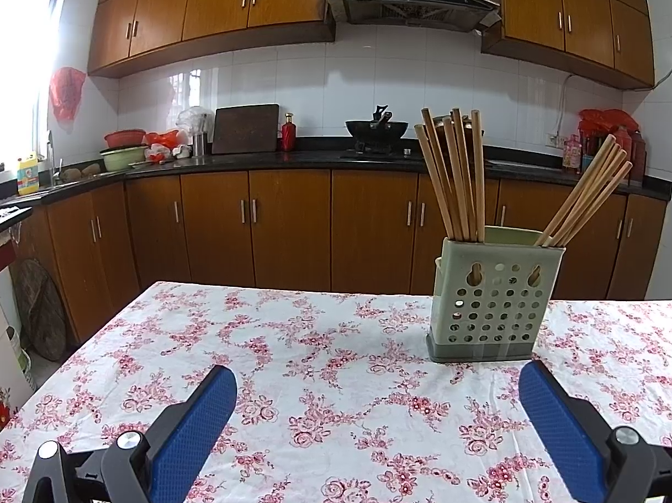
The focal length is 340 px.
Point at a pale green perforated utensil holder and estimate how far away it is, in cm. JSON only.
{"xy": [494, 289], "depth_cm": 33.2}
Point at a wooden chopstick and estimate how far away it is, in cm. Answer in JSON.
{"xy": [427, 145], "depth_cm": 24.9}
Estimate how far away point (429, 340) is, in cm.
38.8
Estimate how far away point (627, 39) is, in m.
1.261
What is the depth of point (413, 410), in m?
0.290
